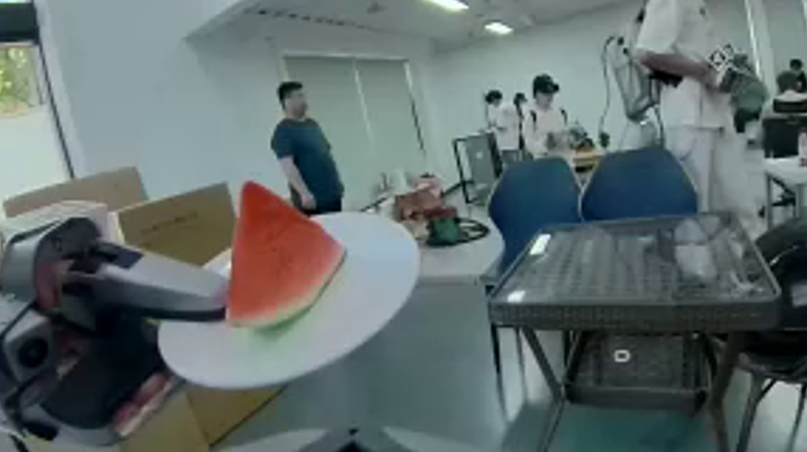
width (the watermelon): 0.055 metres
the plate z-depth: 0.197 metres
